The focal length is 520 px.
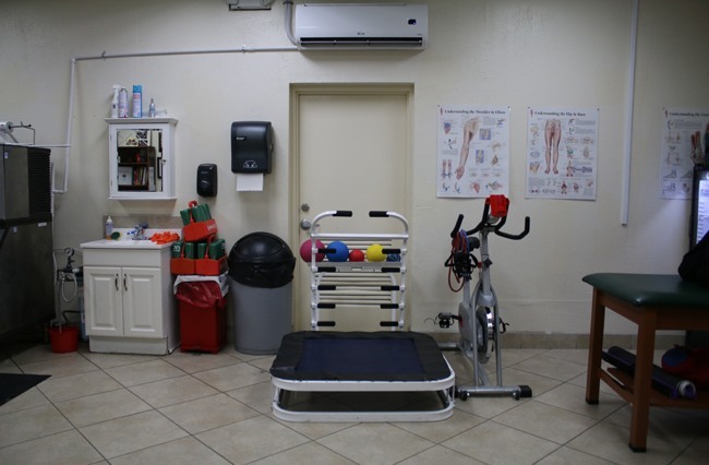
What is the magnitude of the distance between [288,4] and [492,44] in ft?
5.61

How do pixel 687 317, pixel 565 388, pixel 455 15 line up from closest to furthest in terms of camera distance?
1. pixel 687 317
2. pixel 565 388
3. pixel 455 15

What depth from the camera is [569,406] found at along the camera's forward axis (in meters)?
3.23

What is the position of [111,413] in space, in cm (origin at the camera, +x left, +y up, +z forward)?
(143, -106, 306)

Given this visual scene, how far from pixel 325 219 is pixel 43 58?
280 centimetres

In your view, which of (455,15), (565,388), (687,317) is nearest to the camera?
(687,317)

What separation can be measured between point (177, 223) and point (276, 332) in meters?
1.30

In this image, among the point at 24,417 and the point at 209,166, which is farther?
the point at 209,166

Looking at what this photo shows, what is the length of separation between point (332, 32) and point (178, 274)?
2.30 meters

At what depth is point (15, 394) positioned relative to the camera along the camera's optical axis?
3.31m

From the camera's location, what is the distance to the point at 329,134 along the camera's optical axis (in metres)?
4.56

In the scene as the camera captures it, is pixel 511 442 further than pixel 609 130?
No

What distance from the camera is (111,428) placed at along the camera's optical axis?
9.39 feet

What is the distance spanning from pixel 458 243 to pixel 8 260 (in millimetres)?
3370

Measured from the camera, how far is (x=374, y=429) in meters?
2.89

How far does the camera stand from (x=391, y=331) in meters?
3.89

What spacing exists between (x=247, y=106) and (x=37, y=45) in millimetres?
1902

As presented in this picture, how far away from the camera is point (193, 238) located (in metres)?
4.16

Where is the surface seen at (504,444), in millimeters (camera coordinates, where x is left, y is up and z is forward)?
(-787, -1113, 2730)

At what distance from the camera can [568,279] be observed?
4430 mm

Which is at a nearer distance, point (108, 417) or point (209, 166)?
point (108, 417)

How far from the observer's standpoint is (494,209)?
10.8ft

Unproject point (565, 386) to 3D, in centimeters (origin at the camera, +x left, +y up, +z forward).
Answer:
(-144, -105, 356)
